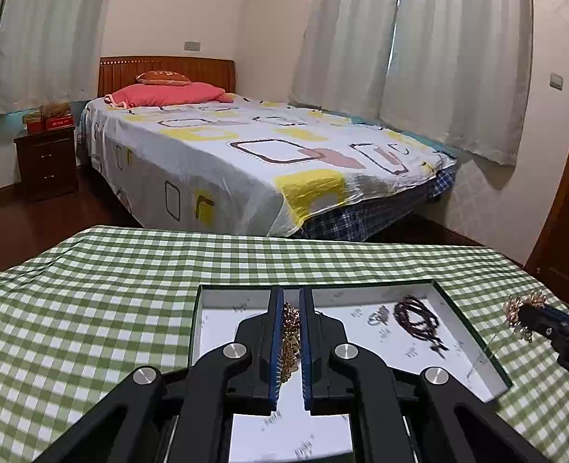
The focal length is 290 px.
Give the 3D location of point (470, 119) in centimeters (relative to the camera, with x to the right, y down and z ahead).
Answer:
(108.4, -64.7, 134.2)

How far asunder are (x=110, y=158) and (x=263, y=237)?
1168mm

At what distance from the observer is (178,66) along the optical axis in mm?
2158

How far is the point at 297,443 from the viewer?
20.4 cm

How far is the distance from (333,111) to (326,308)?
71.79 inches

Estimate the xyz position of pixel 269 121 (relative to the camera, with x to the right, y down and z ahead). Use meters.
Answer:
(-0.072, -0.505, 1.274)

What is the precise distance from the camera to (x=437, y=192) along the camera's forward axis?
138.2 centimetres

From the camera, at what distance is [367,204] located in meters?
0.828

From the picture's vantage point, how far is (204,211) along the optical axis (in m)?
0.714

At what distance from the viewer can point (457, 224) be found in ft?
5.319

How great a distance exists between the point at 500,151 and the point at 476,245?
617mm

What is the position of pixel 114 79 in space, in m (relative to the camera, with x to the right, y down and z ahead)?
(-1.359, -1.184, 1.769)

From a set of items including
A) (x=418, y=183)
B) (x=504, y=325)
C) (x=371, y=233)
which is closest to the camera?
(x=504, y=325)

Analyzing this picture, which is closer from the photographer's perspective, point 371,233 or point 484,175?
point 371,233

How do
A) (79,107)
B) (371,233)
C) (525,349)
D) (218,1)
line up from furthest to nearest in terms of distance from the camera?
1. (218,1)
2. (79,107)
3. (371,233)
4. (525,349)

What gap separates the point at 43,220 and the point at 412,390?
1.946 meters

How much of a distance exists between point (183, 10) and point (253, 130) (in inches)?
80.04

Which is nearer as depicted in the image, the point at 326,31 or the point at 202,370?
the point at 202,370

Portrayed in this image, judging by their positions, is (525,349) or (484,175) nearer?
(525,349)

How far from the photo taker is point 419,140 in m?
1.582

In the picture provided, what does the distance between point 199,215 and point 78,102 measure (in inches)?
72.81

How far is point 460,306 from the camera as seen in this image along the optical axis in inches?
15.37

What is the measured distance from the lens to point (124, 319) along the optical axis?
0.982ft
